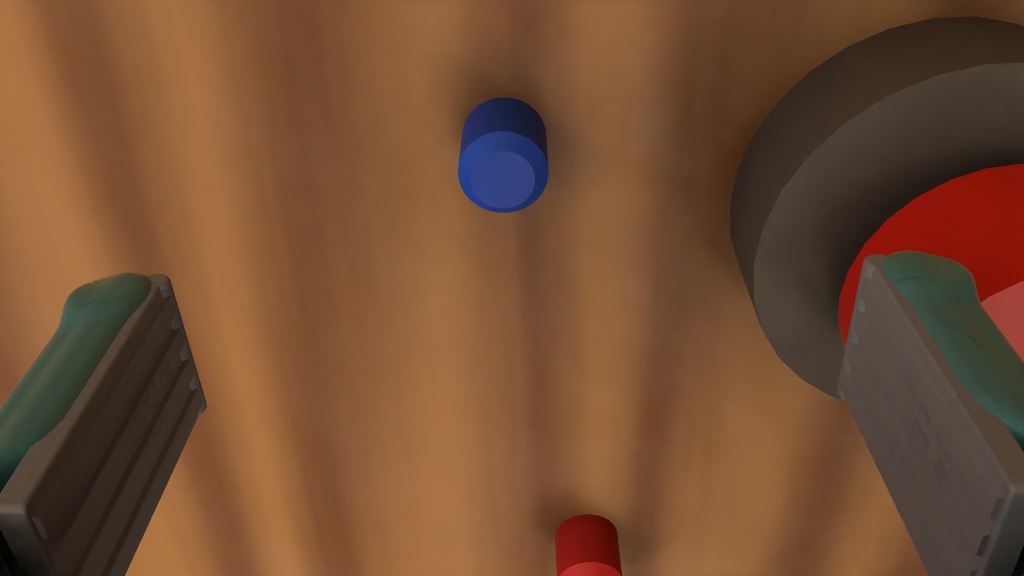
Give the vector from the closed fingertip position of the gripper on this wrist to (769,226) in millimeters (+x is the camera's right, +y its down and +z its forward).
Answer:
(55, -19, 64)

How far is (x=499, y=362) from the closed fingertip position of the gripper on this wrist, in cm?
12.2

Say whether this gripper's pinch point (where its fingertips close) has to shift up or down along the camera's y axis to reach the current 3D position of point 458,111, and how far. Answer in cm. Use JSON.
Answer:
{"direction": "up", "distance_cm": 4.7}

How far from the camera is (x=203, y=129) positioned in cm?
21.9

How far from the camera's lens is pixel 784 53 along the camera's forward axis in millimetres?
208

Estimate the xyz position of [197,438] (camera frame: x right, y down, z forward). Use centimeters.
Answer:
(-9.3, 4.5, 27.5)

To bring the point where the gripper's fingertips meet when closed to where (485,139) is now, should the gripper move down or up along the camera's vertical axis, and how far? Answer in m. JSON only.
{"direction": "up", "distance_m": 0.038}

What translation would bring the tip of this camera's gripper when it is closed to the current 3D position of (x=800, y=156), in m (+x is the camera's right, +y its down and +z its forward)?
(0.060, -0.034, 0.058)

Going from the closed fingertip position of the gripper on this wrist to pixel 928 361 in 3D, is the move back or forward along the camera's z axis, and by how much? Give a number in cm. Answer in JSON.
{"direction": "back", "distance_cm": 2.7}

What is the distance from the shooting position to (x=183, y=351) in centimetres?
13.4

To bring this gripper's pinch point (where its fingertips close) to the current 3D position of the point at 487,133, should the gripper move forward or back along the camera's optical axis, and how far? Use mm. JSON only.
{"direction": "forward", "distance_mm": 63}

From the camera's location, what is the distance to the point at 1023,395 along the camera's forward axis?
10.2 centimetres

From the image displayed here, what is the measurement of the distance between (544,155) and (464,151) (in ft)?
0.06

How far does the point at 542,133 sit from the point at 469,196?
2.2 centimetres

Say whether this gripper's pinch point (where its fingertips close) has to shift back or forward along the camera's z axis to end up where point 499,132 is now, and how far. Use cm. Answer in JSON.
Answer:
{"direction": "forward", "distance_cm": 6.2}

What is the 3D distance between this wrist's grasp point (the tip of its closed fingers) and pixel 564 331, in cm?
11.6

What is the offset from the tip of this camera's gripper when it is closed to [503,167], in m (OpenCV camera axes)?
(-0.002, -0.032, 0.063)

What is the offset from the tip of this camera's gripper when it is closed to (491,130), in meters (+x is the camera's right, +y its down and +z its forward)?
(-0.005, -0.040, 0.063)

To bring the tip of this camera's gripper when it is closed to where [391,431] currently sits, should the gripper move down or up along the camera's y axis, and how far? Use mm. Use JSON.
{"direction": "down", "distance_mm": 36}

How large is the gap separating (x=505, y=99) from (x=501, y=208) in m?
0.03
